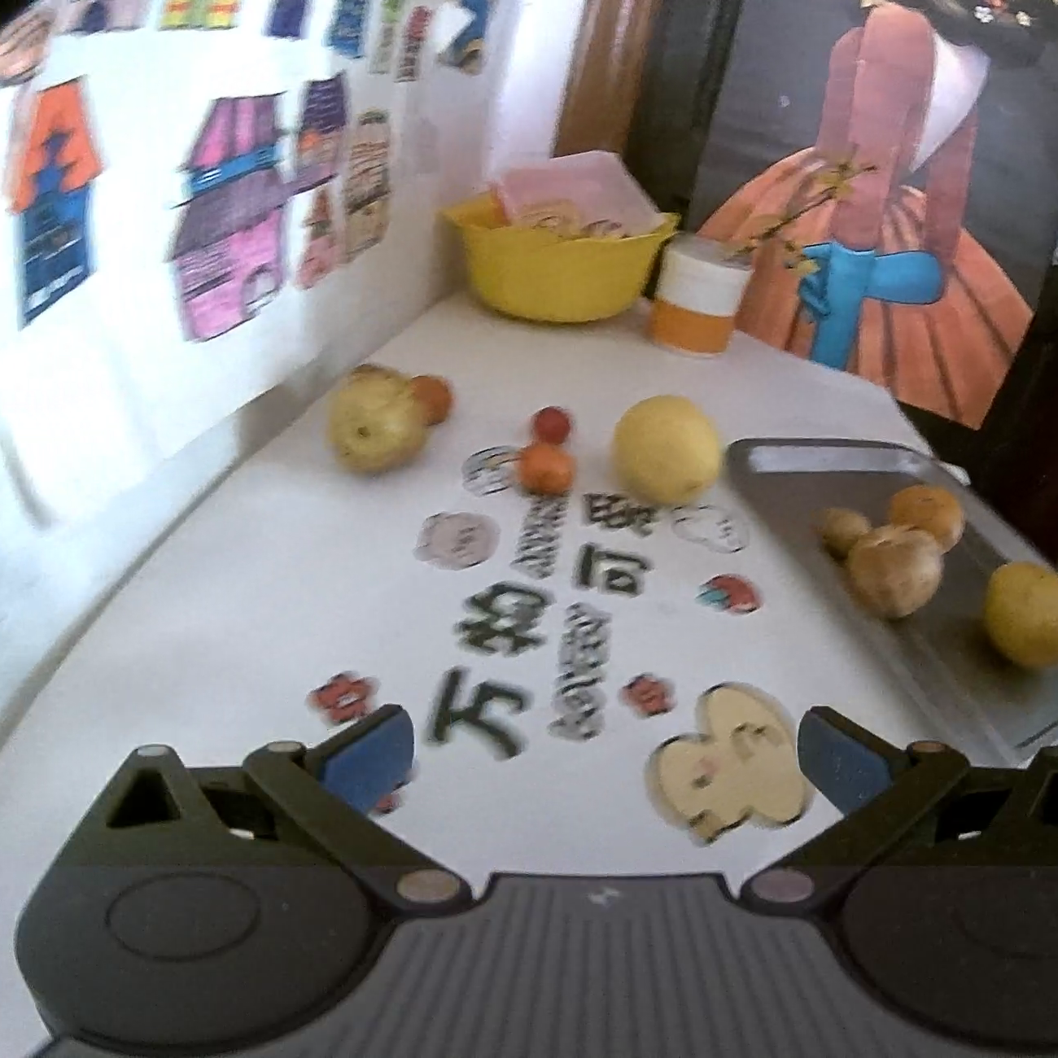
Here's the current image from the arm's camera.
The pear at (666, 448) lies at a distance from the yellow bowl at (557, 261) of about 25.5 centimeters.
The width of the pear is 5.8 centimeters.
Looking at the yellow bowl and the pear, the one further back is the yellow bowl.
